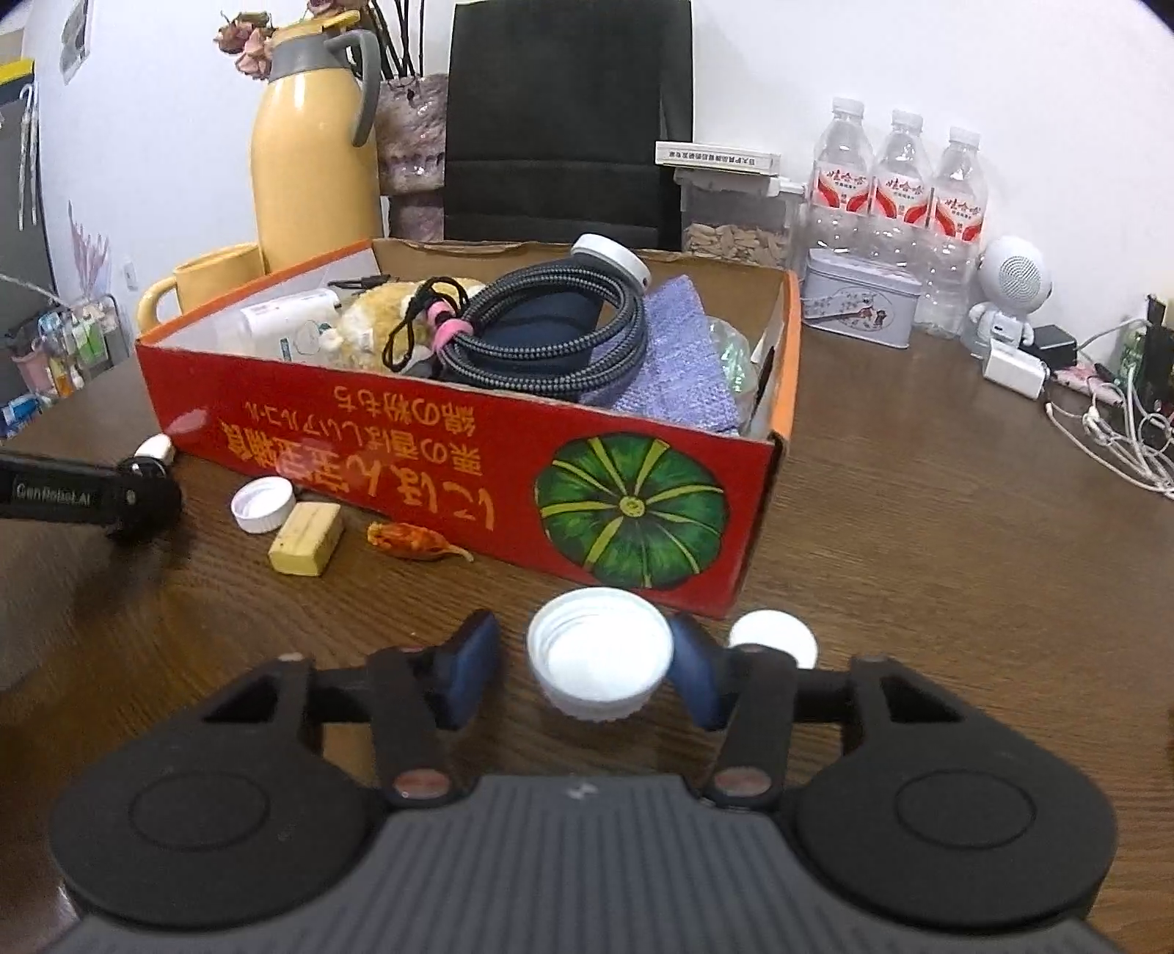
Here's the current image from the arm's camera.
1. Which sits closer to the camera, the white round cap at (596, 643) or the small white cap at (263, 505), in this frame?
white round cap
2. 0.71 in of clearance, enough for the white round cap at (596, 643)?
no
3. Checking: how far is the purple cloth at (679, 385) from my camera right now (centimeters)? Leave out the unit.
20.9
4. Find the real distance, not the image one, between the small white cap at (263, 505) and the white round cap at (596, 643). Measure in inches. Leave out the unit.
6.5
